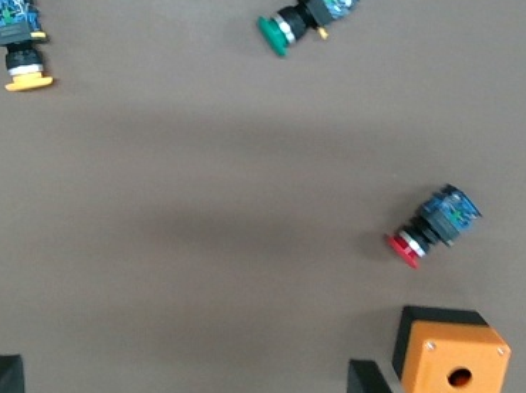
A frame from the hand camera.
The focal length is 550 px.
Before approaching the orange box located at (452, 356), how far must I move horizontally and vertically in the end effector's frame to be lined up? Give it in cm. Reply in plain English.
In gripper coordinates, pointing the fingers straight at the orange box located at (452, 356) calls for a shift of 21.3 centimeters right and 14.1 centimeters down.
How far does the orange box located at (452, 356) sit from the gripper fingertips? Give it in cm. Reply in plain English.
The orange box located at (452, 356) is located 39.7 centimeters from the end effector's fingertips.
